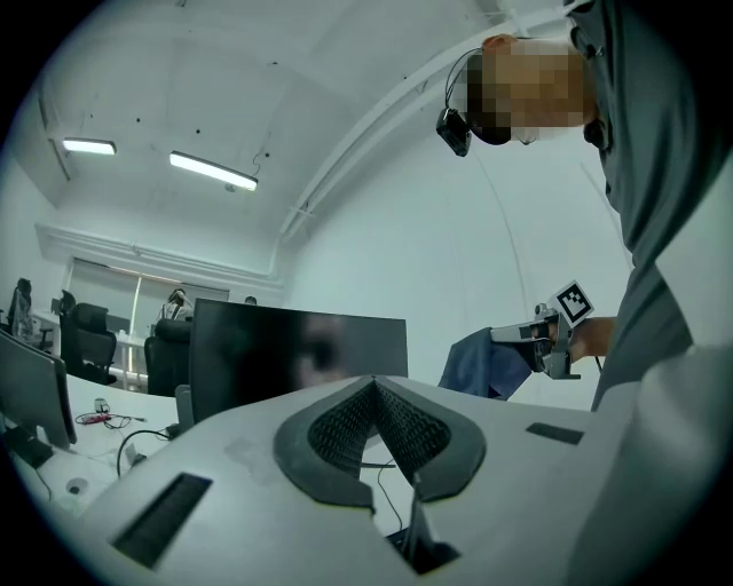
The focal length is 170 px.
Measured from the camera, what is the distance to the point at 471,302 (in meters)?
0.775

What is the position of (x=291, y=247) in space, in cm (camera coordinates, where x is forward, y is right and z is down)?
(303.2, -145.2, -85.2)

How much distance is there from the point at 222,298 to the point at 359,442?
11.341 ft

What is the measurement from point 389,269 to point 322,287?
1044mm

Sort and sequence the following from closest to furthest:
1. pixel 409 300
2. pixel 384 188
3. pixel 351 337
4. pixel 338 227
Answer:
pixel 351 337 < pixel 409 300 < pixel 384 188 < pixel 338 227

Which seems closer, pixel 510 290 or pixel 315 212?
pixel 510 290

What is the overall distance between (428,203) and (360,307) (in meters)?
0.946

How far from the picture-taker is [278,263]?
2882 mm

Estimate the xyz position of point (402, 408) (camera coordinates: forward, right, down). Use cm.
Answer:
(7.7, 1.7, 5.8)

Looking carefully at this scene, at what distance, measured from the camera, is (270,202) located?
2521 mm

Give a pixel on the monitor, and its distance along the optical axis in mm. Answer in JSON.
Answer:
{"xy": [299, 350], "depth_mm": 351}

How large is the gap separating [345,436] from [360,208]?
1.909m

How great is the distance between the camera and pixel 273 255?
270.6 cm

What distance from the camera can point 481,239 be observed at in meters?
0.777

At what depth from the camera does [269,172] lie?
198.2cm

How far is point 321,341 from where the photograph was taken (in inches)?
15.34

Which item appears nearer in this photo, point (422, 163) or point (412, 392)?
point (412, 392)

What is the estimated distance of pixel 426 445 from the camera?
0.199 ft

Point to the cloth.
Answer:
(485, 364)
